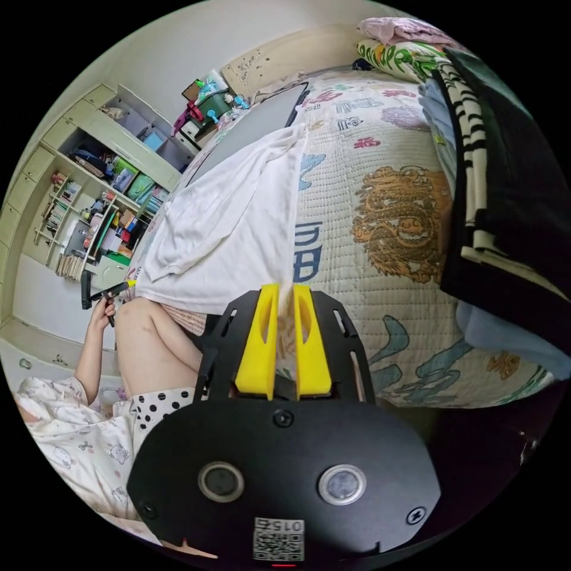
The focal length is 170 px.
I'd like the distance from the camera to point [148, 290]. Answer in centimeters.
roughly 52.3 centimeters
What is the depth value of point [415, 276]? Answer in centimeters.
roughly 17.5 centimeters
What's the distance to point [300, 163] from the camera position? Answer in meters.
roughly 0.338 meters
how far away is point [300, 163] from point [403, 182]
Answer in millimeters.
roughly 245 millimeters
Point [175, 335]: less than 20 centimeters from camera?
nope
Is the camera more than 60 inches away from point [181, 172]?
yep
